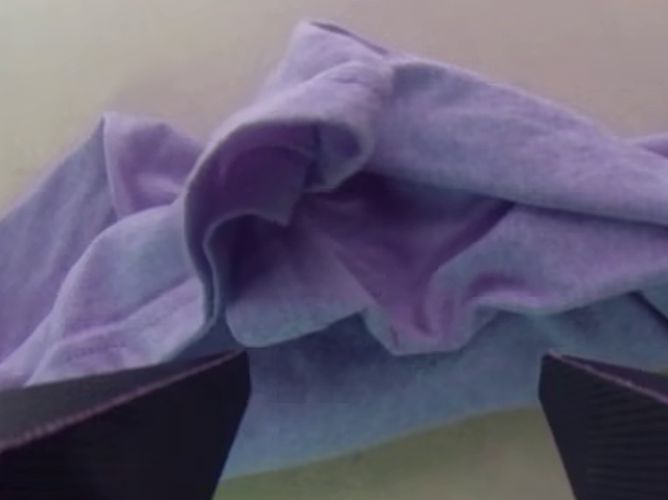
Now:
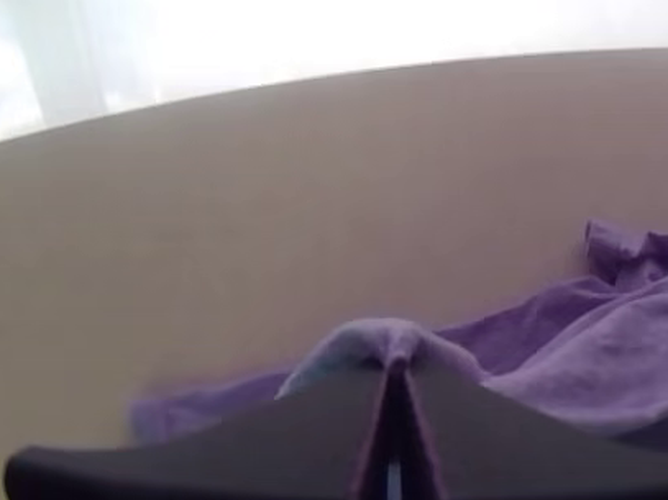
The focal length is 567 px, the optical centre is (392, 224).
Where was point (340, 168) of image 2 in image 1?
[168, 22]
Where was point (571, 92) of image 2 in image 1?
out of view
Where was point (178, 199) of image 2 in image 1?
out of view
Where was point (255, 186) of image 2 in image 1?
[47, 91]
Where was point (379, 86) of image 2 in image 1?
out of view
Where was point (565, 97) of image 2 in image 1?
out of view
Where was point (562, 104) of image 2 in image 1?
out of view
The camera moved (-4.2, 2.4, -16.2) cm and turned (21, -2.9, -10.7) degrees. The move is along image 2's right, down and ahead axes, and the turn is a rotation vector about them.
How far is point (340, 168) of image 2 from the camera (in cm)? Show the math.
In image 1: (168, 22)
Lens distortion: too large to triangulate
Depth by eye ≈ 42.5 cm
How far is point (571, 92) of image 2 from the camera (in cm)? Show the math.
In image 1: out of view, so can't triangulate
Depth by eye ≈ 52.7 cm
